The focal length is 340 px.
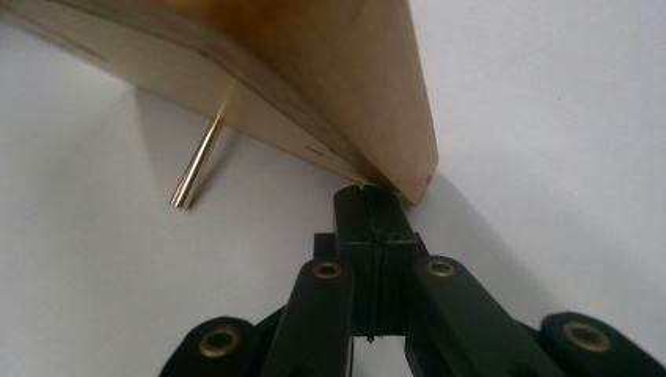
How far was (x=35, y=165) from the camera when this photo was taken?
6.61 inches

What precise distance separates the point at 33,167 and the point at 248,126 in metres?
0.124

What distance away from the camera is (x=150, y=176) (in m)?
0.156

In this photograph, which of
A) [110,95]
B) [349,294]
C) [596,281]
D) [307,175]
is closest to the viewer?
[349,294]

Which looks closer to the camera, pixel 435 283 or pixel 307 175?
pixel 435 283

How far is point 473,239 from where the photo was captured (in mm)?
123

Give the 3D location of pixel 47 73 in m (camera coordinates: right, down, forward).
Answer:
(-0.172, -0.069, 0.204)

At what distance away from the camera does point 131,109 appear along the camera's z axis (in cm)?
18.0

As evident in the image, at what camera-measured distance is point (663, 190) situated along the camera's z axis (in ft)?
0.403

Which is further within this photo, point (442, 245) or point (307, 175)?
point (307, 175)

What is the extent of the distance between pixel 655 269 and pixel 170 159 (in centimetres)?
19.2

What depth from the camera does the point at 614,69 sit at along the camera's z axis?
0.499 ft

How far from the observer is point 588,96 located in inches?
5.79

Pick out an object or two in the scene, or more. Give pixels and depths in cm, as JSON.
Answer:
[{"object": "thin brass leg", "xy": [197, 162], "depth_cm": 15.5}]

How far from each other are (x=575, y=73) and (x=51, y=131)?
0.262 meters

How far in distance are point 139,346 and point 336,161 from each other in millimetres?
97

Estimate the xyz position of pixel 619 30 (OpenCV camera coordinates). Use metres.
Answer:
(0.138, -0.076, 0.164)

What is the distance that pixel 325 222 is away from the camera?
133mm
